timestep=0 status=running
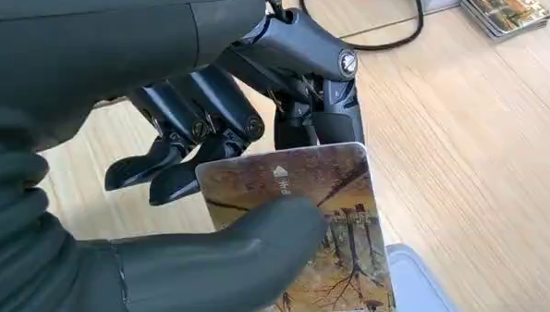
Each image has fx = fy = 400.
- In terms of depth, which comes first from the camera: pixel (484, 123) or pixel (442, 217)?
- pixel (442, 217)
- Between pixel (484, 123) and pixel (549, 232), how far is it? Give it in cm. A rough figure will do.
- 8 cm
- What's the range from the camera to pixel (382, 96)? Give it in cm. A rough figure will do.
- 27 cm
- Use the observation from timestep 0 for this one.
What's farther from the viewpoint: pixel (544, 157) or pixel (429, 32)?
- pixel (429, 32)
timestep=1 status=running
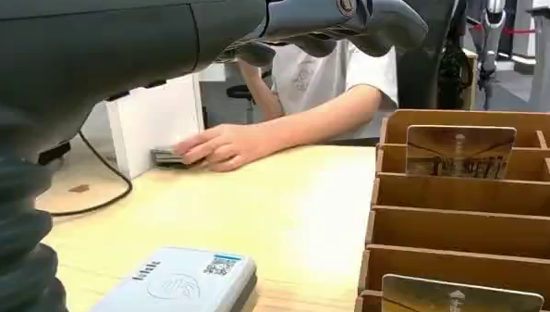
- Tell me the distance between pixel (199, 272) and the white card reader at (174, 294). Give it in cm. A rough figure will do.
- 2 cm
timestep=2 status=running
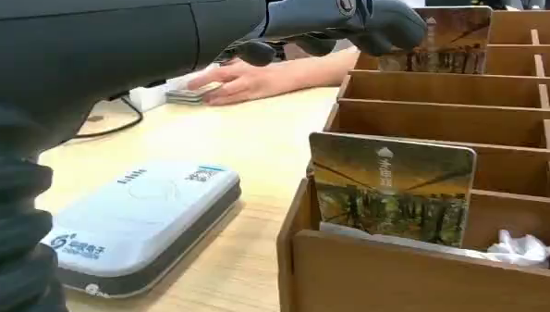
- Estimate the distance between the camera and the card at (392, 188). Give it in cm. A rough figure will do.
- 13 cm
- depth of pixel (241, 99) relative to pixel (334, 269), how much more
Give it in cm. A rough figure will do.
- 39 cm
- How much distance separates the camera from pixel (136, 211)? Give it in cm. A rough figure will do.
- 25 cm
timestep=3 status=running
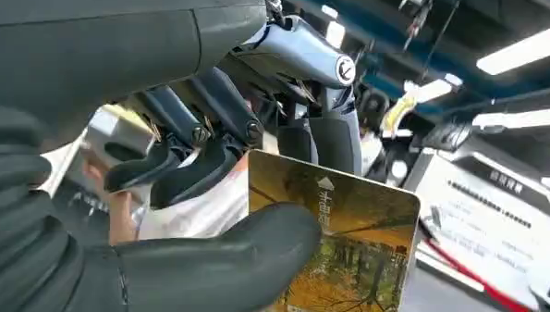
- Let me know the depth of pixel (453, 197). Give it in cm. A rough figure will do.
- 347 cm
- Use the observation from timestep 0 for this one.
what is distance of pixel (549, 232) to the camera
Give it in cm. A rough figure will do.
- 22 cm
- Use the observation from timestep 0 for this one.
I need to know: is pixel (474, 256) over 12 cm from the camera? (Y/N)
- Y
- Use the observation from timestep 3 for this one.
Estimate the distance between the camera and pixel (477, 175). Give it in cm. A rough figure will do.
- 347 cm
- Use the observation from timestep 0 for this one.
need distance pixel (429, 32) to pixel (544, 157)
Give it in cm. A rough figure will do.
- 13 cm
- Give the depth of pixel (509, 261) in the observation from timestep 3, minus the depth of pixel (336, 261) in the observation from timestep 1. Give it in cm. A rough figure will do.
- 305 cm
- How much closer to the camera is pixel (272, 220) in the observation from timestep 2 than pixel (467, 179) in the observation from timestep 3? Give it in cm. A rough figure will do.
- 320 cm
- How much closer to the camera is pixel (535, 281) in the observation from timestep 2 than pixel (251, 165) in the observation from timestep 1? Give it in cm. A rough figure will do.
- 43 cm
